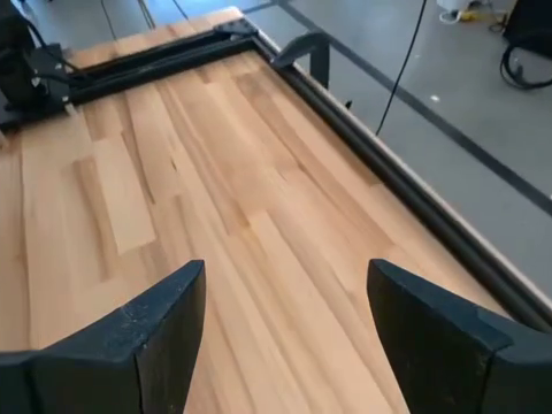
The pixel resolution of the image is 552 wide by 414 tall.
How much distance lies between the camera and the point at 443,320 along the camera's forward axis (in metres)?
0.07

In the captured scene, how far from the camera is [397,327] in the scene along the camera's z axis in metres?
0.09

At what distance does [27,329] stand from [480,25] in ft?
9.29

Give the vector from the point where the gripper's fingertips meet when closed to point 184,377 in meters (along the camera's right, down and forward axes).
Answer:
(-0.025, 0.020, -0.026)

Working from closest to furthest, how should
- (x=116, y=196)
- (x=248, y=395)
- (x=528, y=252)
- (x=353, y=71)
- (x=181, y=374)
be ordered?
(x=181, y=374)
(x=248, y=395)
(x=116, y=196)
(x=528, y=252)
(x=353, y=71)

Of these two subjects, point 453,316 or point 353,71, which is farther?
point 353,71

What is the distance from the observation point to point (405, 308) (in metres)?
0.09

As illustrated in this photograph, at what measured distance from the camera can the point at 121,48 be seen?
656 millimetres

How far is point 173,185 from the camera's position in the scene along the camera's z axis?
0.44m

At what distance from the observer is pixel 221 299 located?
344mm

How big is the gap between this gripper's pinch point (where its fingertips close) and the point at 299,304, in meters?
0.24

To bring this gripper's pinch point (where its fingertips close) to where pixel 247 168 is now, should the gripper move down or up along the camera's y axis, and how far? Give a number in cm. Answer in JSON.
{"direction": "up", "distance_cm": 6.6}

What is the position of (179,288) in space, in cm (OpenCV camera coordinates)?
(-2.2, 1.8, 8.2)

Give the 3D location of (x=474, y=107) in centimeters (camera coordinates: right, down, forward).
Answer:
(96.6, -48.6, 186.8)

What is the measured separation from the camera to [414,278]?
0.09m

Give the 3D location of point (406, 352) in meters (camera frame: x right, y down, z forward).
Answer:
(0.030, 0.033, 0.086)

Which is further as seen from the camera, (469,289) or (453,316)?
(469,289)

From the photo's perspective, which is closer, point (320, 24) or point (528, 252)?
point (528, 252)

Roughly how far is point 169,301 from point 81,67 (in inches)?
26.80

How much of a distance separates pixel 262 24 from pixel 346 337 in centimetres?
260.7

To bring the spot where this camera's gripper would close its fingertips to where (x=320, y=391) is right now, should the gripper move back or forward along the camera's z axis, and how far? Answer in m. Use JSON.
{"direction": "forward", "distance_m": 0.182}

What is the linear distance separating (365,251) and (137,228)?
0.24 m

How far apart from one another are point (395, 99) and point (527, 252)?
96.7cm

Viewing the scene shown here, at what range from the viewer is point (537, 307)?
0.31 m

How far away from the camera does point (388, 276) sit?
0.310ft

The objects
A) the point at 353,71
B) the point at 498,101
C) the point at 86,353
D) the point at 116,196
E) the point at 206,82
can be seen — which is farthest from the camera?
the point at 353,71

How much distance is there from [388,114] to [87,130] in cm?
161.9
